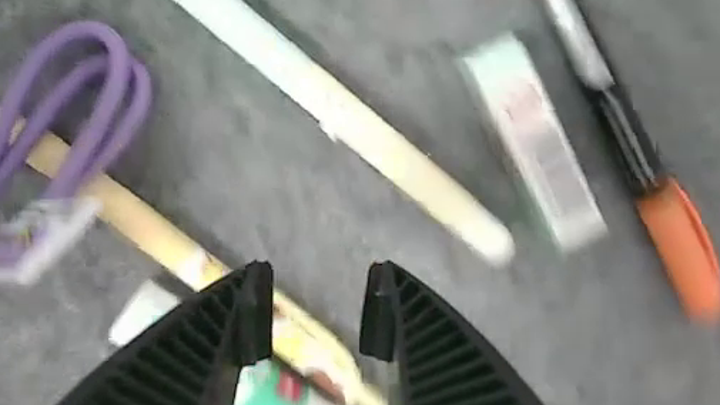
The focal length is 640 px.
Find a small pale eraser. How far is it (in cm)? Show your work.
Pixel: (502, 74)
Opposite edges: (509, 159), (563, 129)
Span in pixels = sqrt((563 - 509)**2 + (159 - 129)**2) = 62 px
Physical span ~ 1.7 cm
Depth = focal length * physical span / span in pixels = 640 * 1.7 / 62 = 17.5 cm
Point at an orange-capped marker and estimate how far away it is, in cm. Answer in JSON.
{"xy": [666, 210], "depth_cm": 19.4}
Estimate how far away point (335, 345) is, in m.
0.201
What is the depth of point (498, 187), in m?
0.201
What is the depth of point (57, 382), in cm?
20.1
